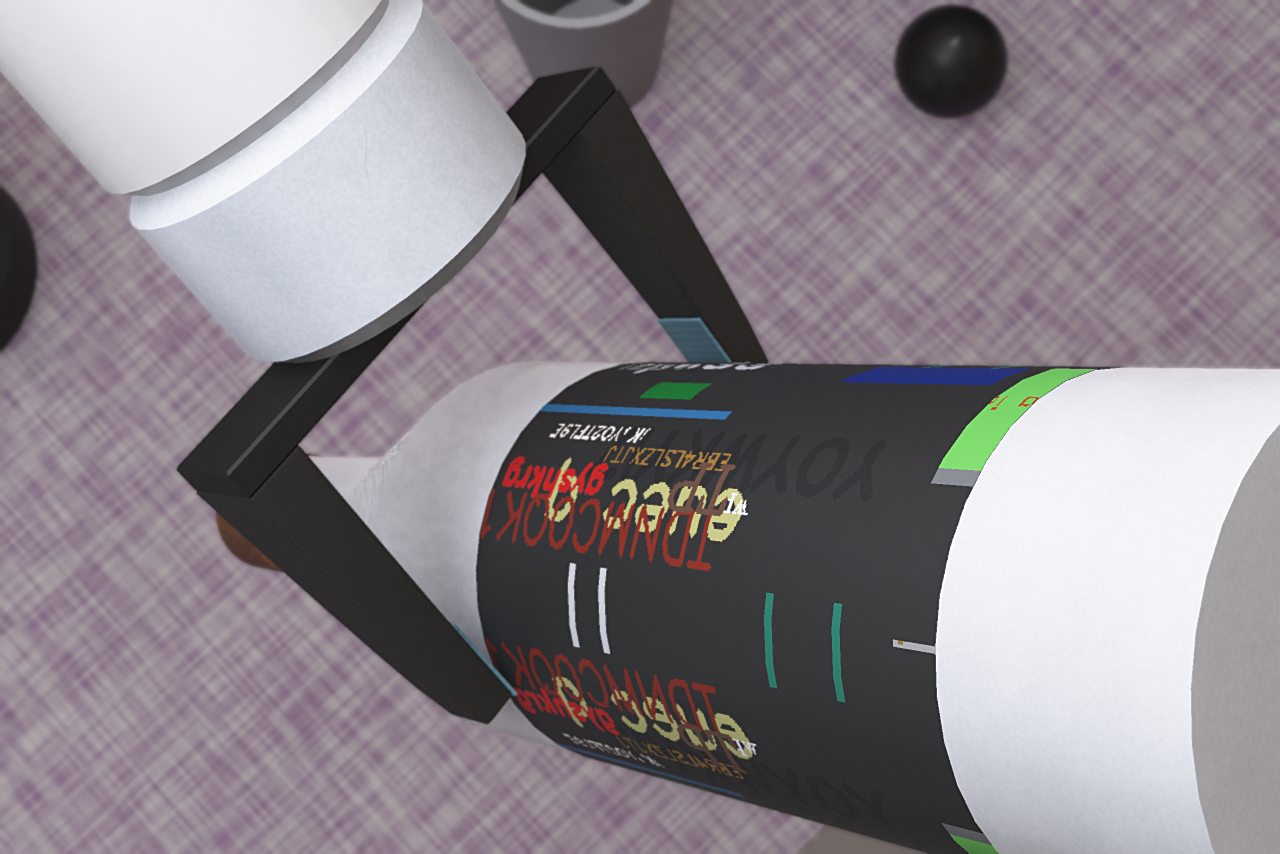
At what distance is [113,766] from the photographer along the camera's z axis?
650 mm

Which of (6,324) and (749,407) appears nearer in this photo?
(749,407)

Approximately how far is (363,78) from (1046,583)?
0.13 metres

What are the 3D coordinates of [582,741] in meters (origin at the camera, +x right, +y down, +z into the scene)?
(-0.010, 0.056, 0.339)

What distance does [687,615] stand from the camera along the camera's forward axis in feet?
0.97

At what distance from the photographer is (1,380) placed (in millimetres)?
680

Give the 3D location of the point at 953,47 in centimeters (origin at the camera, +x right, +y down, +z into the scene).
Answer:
(10.7, -13.0, 65.4)

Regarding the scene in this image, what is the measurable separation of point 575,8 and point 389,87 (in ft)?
1.38

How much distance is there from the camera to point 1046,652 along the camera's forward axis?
0.24 metres

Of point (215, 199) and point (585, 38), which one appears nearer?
point (215, 199)

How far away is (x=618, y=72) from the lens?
645 mm

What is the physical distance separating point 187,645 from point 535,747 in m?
0.12

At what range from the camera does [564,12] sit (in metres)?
0.70

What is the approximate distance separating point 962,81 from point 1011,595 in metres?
0.44

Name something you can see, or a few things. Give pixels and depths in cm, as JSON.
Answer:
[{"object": "ball", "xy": [950, 61], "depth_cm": 65.4}]

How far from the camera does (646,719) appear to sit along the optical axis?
1.023 feet

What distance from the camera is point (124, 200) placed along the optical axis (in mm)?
693

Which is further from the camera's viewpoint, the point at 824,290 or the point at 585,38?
the point at 824,290
